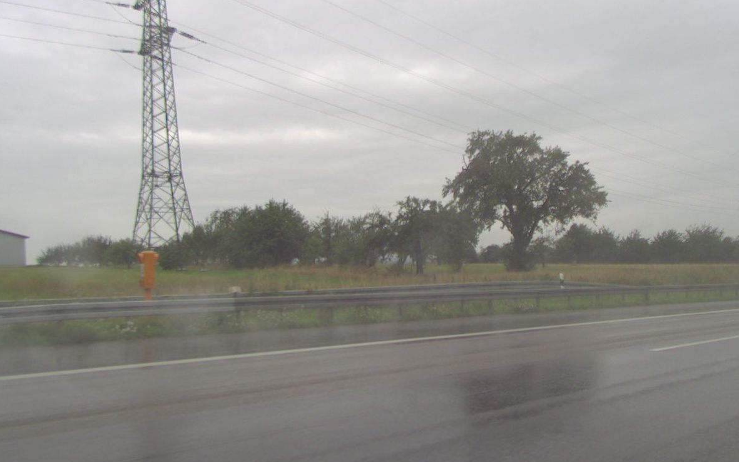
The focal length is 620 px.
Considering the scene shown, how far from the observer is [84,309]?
12741mm

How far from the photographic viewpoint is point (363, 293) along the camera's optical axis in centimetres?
1725

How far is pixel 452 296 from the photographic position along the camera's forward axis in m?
19.4

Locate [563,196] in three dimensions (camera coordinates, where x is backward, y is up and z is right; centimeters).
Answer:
(-5610, 293, 1758)

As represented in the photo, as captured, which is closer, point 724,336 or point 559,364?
point 559,364

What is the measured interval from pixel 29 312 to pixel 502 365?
9105mm

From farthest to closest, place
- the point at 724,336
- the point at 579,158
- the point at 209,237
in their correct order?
the point at 209,237 → the point at 579,158 → the point at 724,336

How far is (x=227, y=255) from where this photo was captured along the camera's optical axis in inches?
2674

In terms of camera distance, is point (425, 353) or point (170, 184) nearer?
point (425, 353)

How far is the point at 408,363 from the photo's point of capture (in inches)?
369

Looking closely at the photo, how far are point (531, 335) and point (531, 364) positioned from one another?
4.01 m

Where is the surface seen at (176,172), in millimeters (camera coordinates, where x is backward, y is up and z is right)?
(-63293, 5620, -19411)

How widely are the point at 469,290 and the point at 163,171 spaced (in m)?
49.3

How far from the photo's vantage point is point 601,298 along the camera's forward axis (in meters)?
24.7

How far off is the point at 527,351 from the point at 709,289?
25.0 m

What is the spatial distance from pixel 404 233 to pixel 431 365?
3621 cm

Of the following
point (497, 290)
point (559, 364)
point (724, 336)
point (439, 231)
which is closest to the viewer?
point (559, 364)

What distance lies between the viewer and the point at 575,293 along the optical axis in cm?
2353

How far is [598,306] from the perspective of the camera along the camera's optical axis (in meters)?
23.8

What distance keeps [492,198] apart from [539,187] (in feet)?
17.5

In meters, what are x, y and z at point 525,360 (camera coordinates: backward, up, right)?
(-9.65, -1.95, 2.47)

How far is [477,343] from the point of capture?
11647mm

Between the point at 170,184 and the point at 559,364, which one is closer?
the point at 559,364
